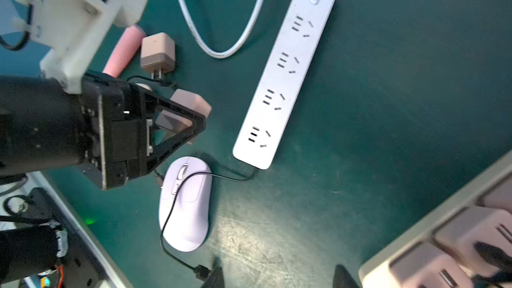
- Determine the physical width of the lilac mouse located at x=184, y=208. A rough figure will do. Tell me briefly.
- About 0.06 meters, judging by the image.
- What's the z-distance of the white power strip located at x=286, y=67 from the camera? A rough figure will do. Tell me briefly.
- Estimated at 0.25 meters.
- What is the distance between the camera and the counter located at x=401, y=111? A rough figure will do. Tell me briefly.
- Somewhere near 0.24 meters.
